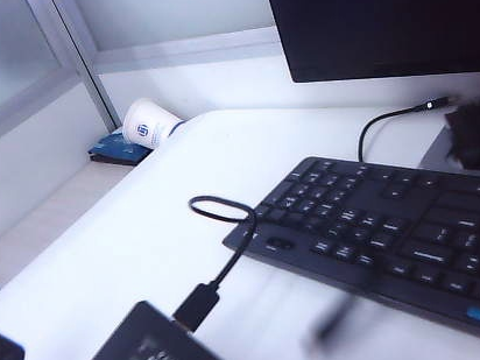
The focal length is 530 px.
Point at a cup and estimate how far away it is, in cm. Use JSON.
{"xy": [149, 125], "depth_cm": 79.4}
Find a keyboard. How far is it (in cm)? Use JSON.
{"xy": [458, 251], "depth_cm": 36.3}
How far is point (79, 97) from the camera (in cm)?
90.0
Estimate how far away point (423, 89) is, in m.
0.568
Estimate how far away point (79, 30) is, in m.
0.862
